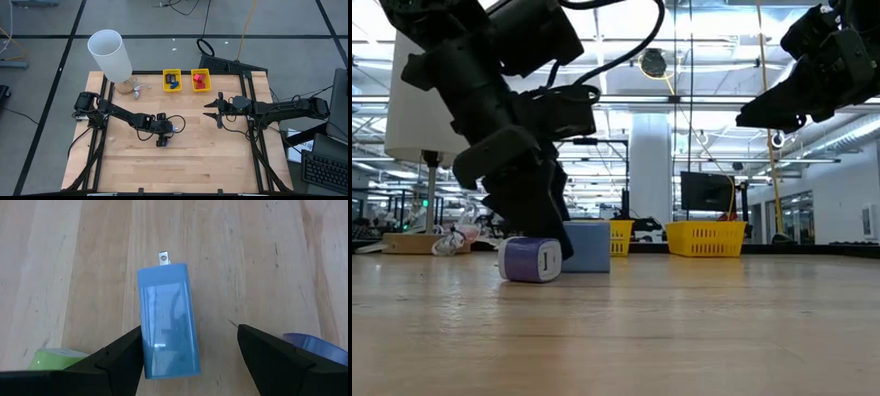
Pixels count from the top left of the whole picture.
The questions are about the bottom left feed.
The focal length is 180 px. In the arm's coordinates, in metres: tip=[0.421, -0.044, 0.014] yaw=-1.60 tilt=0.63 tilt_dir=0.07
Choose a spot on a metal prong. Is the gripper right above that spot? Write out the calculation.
Metal prong: pixel (164, 257)
Going straight down, the gripper lands at: (191, 330)
Gap right in the image ≈ -0.020 m
Gap up in the image ≈ 0.058 m
Image right, in the arm's axes = (cos(yaw), sin(yaw)) = (cos(-1.60), sin(-1.60)) = (-0.029, -1.000)
Image up, in the arm's axes = (-sin(yaw), cos(yaw)) = (1.000, -0.029)
Move = gap right × image right + gap up × image up = -0.020 × (-0.029, -1.000) + 0.058 × (1.000, -0.029) = (0.059, 0.018) m
Goal = tip + move = (0.421, -0.044) + (0.059, 0.018) = (0.480, -0.026) m
Length of the move = √(0.059² + 0.018²) = 0.062 m
Lined up (within 0.02 m)? 0.062 ≥ 0.02, so no
